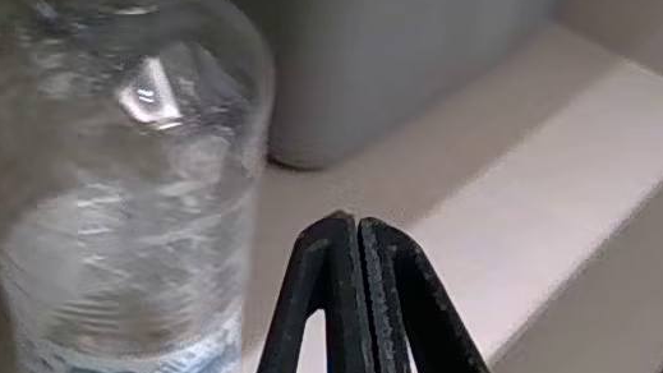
Q1. depth from camera for the point at <432, 233>
A1. 399 mm

Q2. Estimate the distance between the camera and the point at <303, 207>.
A2. 417 mm

Q3. How far does the point at <55, 293> lie from the point of view of this shot?
A3. 209 mm

